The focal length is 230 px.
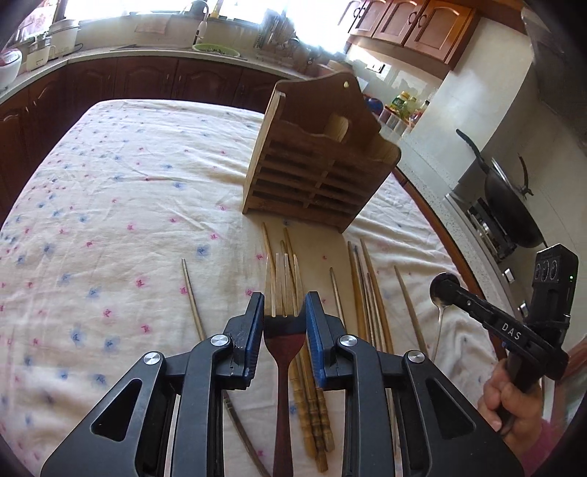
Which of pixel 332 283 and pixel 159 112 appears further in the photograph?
pixel 159 112

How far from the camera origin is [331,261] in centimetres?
25.9

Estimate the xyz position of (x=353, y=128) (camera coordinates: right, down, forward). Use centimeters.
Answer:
(8.6, -13.7, 24.3)

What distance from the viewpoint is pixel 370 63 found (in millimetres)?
1249

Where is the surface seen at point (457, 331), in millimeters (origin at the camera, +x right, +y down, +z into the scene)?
(284, 147, 264)

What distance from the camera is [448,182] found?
2.245 ft

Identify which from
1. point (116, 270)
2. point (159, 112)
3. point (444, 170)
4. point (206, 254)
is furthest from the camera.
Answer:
point (444, 170)

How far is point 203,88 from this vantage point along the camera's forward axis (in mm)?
956

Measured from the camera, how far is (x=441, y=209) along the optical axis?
45.2cm

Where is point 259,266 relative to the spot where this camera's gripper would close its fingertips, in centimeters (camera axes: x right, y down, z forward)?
(-2.2, -1.0, 8.7)

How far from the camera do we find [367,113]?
0.23 meters

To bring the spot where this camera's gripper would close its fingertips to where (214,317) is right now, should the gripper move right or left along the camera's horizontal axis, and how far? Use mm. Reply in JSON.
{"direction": "left", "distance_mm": 54}

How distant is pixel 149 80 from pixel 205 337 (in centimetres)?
128.0

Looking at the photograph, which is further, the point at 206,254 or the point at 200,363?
the point at 206,254

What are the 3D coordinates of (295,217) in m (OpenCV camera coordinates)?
(0.017, -0.029, 0.284)

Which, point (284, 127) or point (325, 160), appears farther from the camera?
point (325, 160)

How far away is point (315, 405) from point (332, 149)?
0.747ft

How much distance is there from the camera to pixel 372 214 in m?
0.37

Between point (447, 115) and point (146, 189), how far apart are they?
1.04 metres

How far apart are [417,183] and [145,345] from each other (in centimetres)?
64.3

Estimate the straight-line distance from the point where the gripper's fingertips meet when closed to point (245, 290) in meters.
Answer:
0.07

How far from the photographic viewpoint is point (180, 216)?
218mm

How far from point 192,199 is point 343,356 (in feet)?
0.74

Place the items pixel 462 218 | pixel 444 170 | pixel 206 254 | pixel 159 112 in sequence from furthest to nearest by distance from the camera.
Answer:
pixel 444 170, pixel 462 218, pixel 159 112, pixel 206 254

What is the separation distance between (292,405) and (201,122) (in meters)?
0.45

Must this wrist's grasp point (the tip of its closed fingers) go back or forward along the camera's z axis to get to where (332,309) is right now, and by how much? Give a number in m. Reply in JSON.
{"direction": "forward", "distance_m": 0.085}

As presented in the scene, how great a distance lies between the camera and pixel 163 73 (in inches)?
31.78
